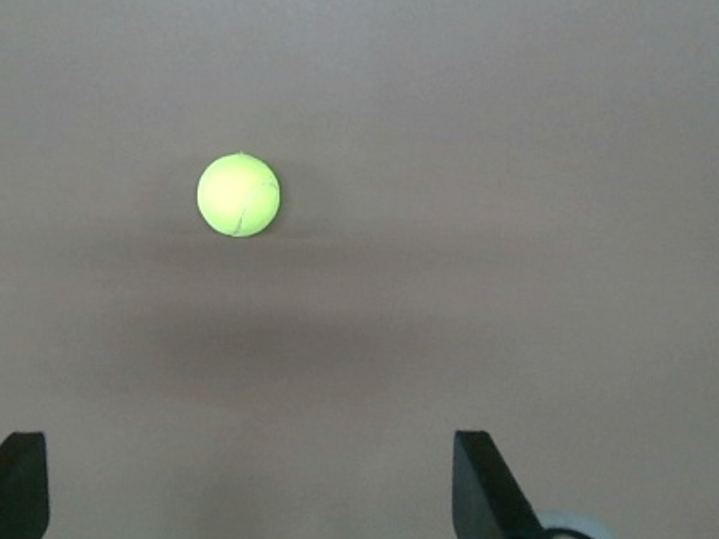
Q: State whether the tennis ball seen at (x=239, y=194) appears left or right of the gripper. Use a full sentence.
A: To line up with the tennis ball seen at (x=239, y=194), the gripper must shift left.
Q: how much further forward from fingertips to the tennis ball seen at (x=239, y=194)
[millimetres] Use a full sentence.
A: The approach depth from the fingertips to the tennis ball seen at (x=239, y=194) is about 369 millimetres.
